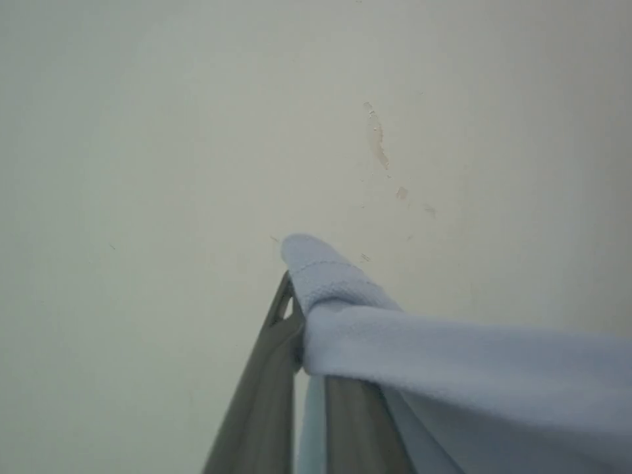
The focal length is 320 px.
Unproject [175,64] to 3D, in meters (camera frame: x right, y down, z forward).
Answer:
(-0.175, -0.213, 0.393)

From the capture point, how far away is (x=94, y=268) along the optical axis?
1.283 ft

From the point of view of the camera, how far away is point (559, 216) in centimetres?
48.6

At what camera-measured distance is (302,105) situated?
1.386ft

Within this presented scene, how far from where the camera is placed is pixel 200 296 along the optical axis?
1.353 feet

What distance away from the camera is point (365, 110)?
17.13 inches

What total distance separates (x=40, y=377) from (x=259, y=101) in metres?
0.441

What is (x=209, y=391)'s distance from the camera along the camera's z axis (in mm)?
421

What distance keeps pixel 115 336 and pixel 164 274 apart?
9.8cm

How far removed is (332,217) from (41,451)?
0.480 m

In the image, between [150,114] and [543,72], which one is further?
[543,72]

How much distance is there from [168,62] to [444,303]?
1.603 ft

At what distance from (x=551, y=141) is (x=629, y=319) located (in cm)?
32.1

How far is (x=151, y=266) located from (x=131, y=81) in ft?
0.745

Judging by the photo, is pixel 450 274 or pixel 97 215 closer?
pixel 97 215

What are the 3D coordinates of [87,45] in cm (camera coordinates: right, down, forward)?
(-27.4, -22.9, 37.3)

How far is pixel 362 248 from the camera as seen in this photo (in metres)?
0.447

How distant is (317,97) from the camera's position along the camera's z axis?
0.425m

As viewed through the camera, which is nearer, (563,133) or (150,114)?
(150,114)

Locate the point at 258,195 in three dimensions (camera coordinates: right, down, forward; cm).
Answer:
(-7.5, -5.3, 42.0)

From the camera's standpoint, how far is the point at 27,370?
0.392m
